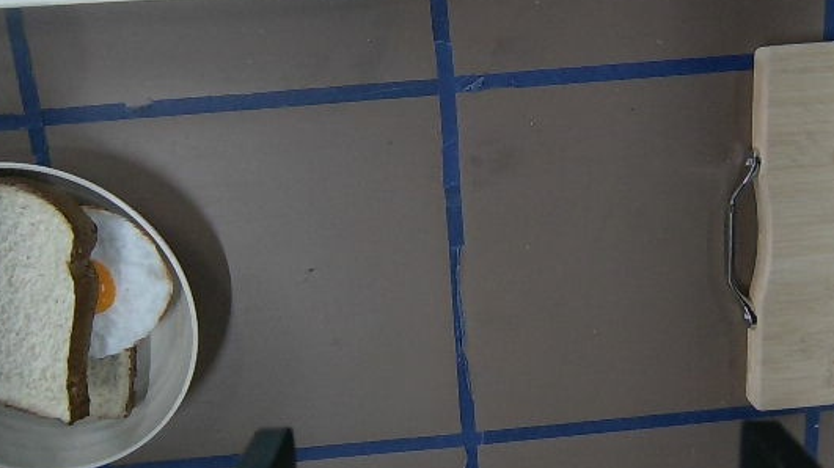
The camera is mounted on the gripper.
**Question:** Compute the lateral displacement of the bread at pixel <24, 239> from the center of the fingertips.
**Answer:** 10.0 inches to the left

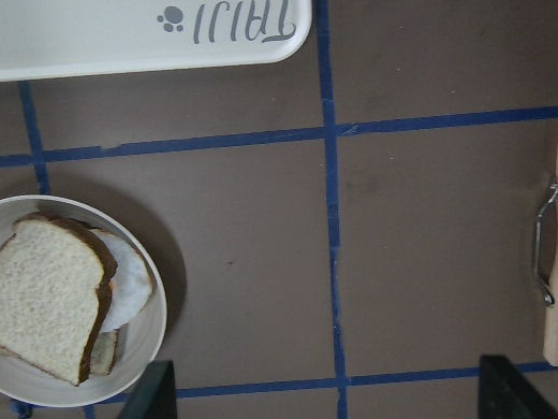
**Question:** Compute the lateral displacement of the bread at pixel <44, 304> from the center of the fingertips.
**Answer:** 8.3 inches to the left

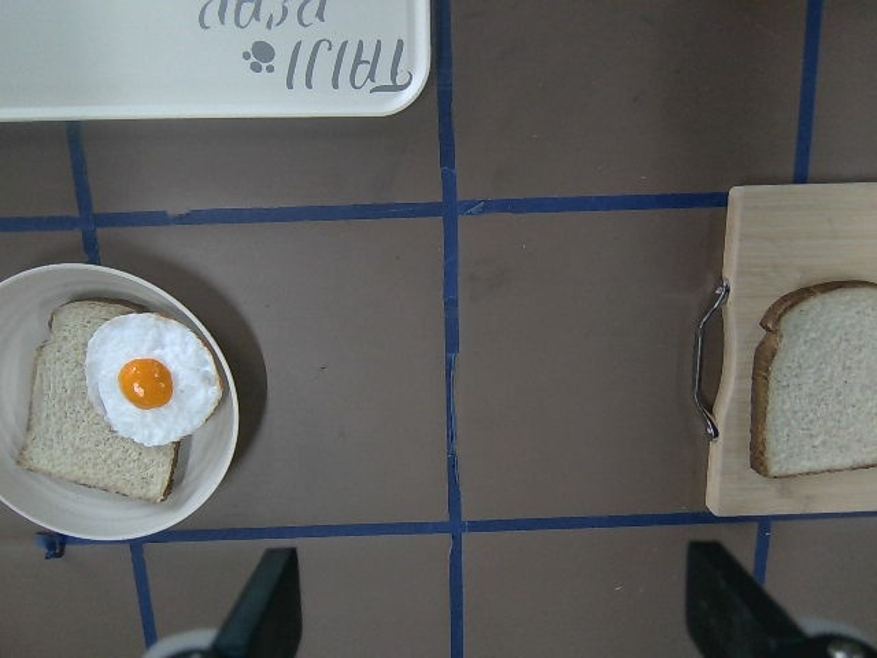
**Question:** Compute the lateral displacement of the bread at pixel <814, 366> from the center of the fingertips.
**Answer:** 9.4 inches to the right

